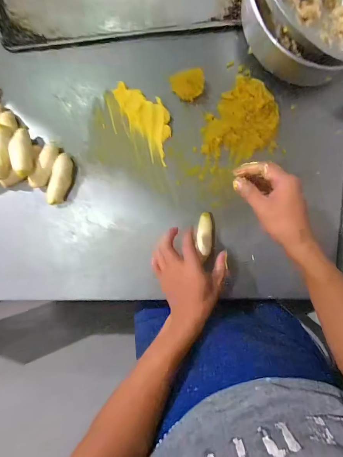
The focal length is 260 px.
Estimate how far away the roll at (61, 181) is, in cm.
49.2
